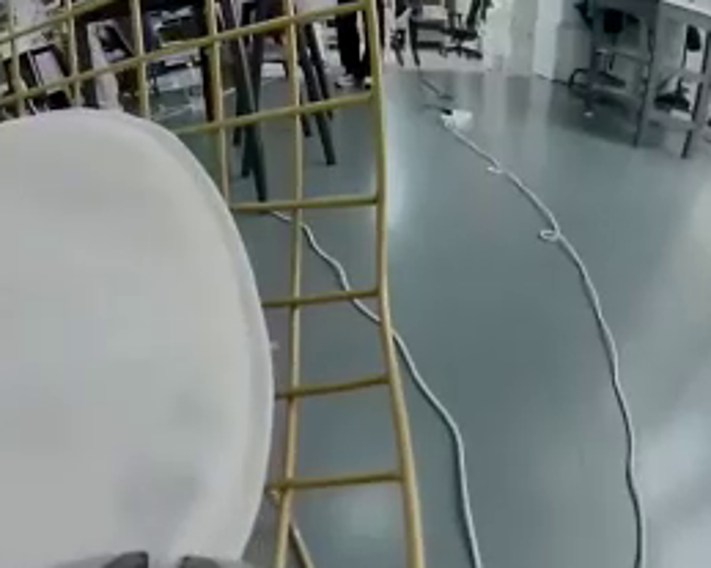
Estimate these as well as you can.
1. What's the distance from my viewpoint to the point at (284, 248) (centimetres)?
112.2 centimetres
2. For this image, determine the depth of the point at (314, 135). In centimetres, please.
193.1 centimetres
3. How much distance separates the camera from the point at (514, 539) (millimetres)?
539 millimetres
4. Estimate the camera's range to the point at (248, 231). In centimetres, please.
119.7 centimetres
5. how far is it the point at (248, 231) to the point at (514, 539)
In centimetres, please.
98.4 centimetres
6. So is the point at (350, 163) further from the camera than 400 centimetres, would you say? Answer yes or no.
No
